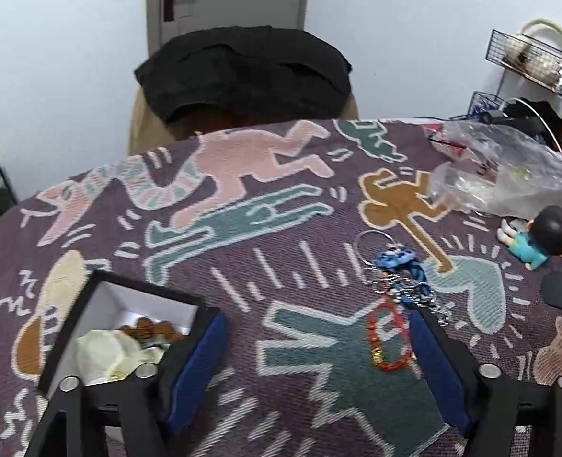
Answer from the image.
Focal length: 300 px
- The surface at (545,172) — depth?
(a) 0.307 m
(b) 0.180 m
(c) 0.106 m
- a
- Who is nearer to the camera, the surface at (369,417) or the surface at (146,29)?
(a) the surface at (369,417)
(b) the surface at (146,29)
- a
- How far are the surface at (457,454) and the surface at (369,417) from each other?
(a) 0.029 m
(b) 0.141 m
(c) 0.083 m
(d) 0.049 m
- c
